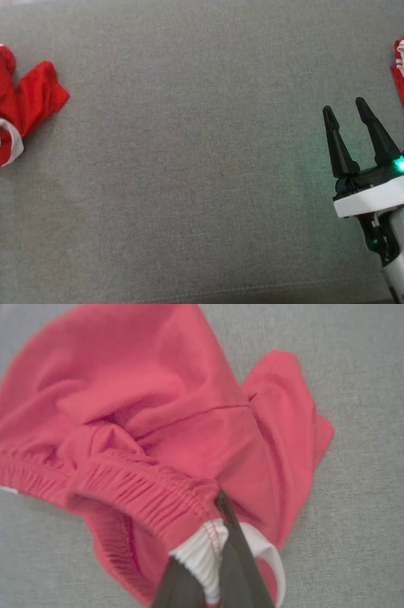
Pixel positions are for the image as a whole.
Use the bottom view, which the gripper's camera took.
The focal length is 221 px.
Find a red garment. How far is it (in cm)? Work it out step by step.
Pixel: (124, 417)
Edge pixels: (31, 338), (288, 533)
Size in the image = sqrt((288 - 31)**2 + (533 - 338)**2) = 323 px
True size ~ 19.4 cm
Depth = focal length * true size / size in the image = 221 * 19.4 / 323 = 13.3 cm
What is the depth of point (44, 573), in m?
0.167
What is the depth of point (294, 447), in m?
0.128
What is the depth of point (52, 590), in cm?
16.5
